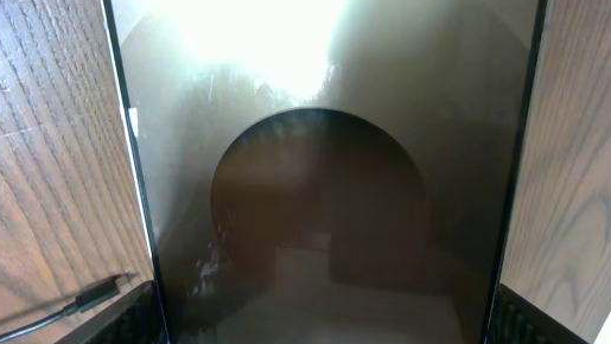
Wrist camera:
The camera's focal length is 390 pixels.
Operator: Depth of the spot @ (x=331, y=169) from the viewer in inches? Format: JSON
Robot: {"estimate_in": 3.1}
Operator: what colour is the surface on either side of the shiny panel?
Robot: it's brown.
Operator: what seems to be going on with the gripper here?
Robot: it looks like it's holding or lining up with a flat, glossy panel, though the exact task isn't clear.
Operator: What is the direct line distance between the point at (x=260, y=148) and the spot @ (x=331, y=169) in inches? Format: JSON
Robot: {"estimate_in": 0.6}
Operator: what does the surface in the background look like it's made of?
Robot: wood, or something with a wood grain
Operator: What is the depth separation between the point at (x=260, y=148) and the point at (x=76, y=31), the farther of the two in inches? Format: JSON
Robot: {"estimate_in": 3.7}
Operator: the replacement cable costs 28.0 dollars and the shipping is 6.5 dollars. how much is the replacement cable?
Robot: the replacement cable costs 28.0 dollars.
